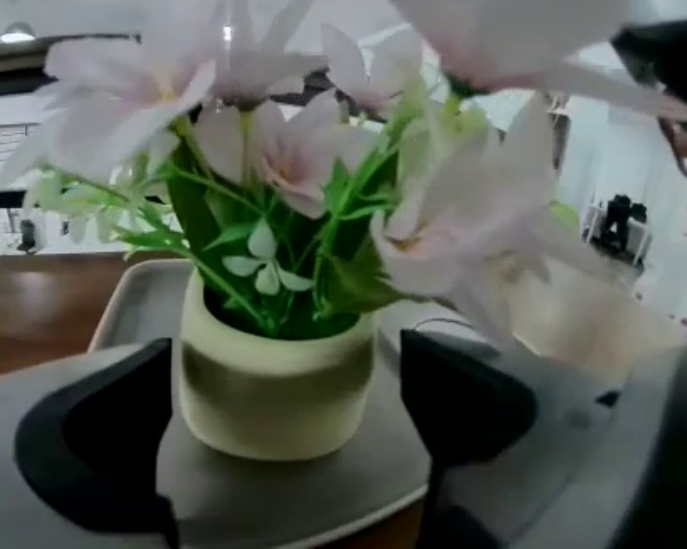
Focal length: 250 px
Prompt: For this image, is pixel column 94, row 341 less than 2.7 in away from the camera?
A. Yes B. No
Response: B

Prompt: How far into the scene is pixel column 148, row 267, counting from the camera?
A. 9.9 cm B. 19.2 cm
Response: B

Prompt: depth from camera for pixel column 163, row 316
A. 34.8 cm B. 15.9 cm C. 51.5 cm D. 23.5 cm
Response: B

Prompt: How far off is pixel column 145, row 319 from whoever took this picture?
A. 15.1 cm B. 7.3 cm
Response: A

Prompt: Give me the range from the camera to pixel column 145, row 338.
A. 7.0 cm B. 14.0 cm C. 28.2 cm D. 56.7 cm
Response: B

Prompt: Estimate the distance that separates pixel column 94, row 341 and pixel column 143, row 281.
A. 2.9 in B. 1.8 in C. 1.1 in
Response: A

